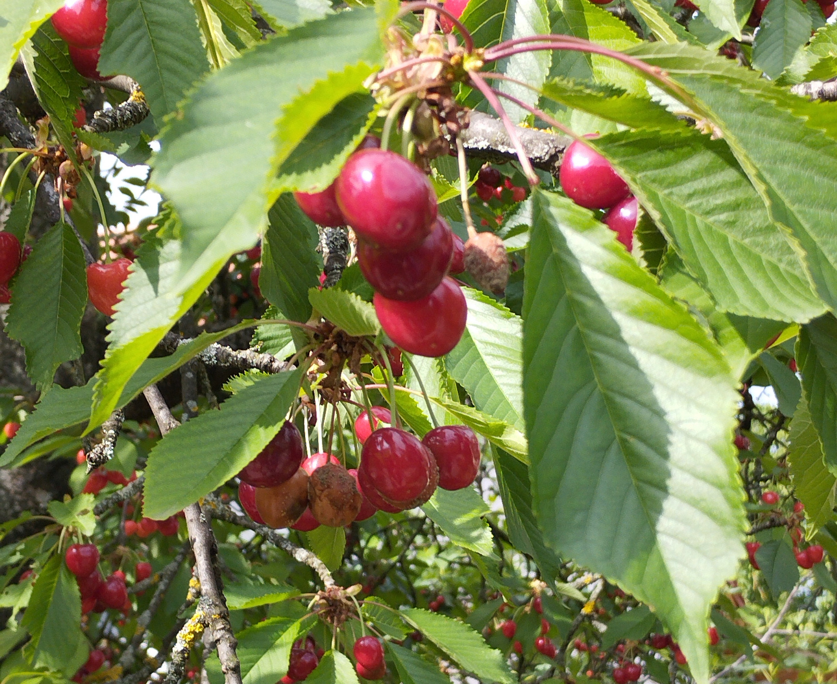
Prompt: Could you tell me whether the ripe cherry seen at x=386, y=199 would fit into a gap 1.1 cm wide?
[A] Yes [B] No
Response: B

Prompt: How wide does the cherry stem seen at x=506, y=126 measure in cm?
Response: 0.2 cm.

Prompt: What's the end-to-end length of the cluster of cherries seen at x=397, y=246?
[A] 7.3 cm [B] 5.0 cm
Response: B

Prompt: What's the depth of the green leaf seen at x=256, y=129 in this frame?
[A] 43.6 cm [B] 9.1 cm [C] 95.5 cm [D] 19.9 cm
Response: D

